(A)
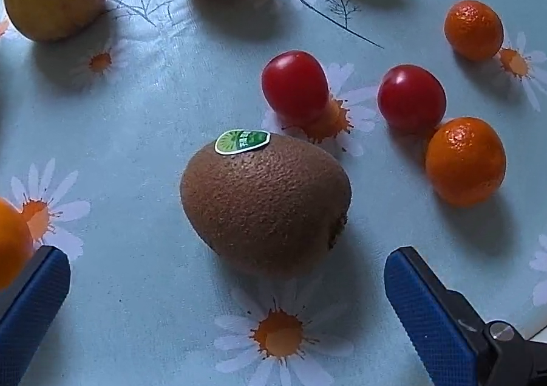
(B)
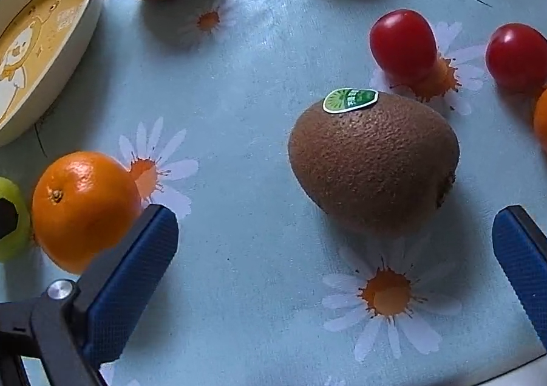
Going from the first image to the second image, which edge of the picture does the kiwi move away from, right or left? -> left
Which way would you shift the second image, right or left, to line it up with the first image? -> left
